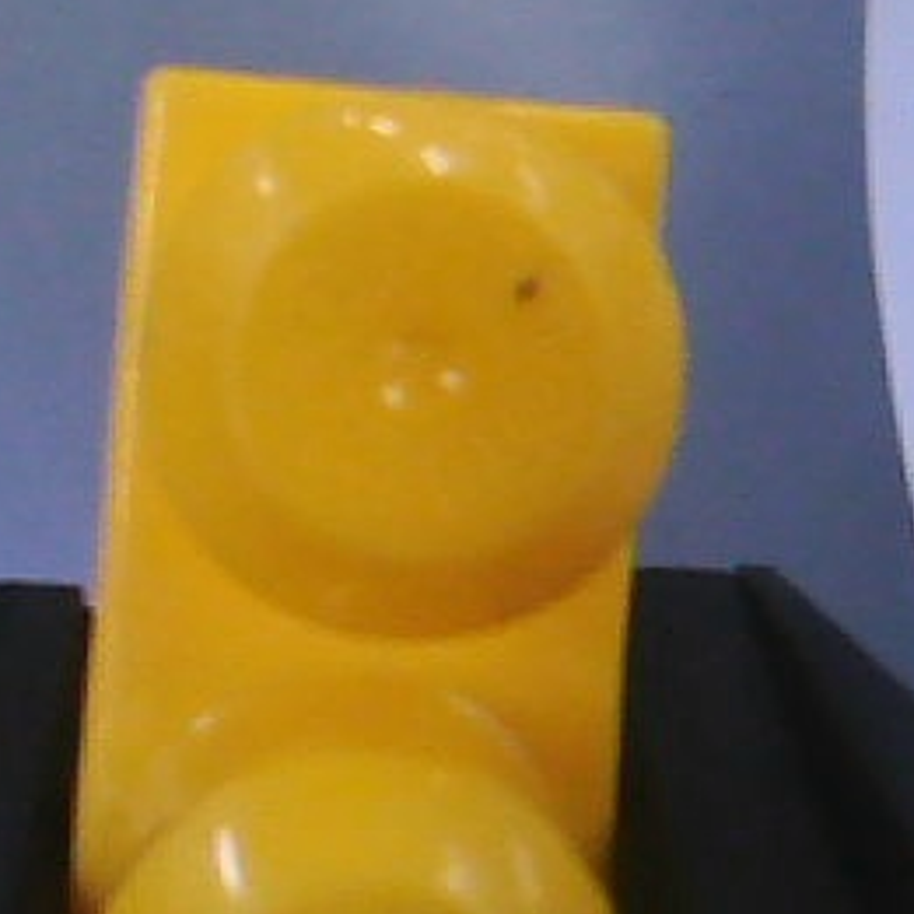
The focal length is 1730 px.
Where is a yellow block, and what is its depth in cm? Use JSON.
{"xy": [393, 421], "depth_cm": 9.3}
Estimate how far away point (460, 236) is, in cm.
9.2
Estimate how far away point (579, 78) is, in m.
1.33
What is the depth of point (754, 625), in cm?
11.1
